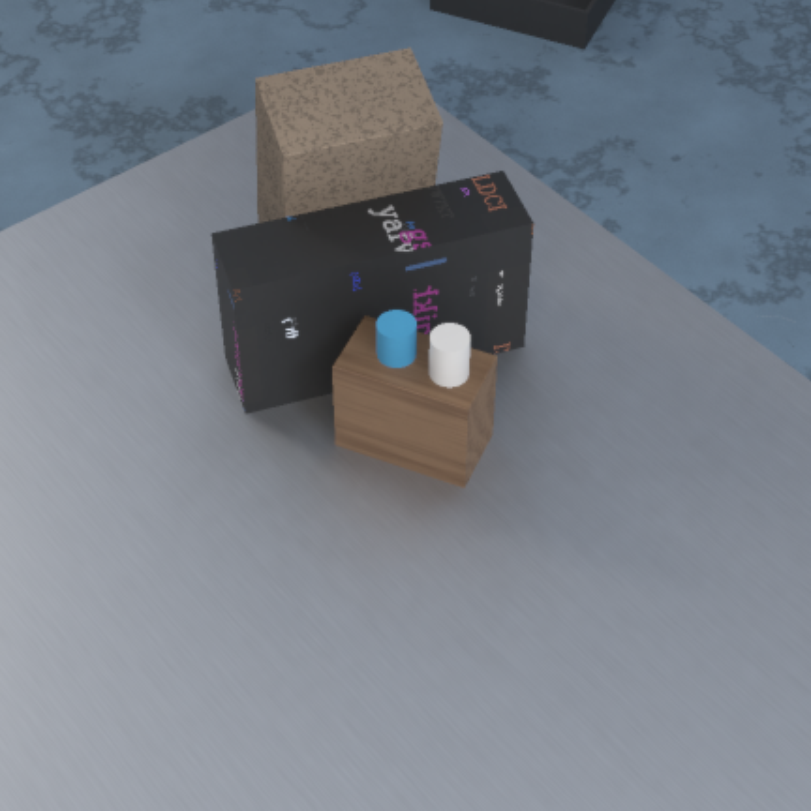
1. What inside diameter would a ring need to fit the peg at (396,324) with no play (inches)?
approx. 0.7 inches
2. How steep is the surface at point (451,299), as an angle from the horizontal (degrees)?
approx. 90 deg
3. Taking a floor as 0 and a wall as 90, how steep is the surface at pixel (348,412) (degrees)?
approx. 90 deg
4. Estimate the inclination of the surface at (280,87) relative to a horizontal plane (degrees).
approx. 11 deg
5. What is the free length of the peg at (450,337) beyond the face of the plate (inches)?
approx. 0.8 inches
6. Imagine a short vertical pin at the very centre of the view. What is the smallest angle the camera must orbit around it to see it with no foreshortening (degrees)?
approx. 48 deg
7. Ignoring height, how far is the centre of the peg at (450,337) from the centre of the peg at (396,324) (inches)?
approx. 1.0 inches
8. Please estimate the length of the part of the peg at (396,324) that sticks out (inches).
approx. 0.7 inches
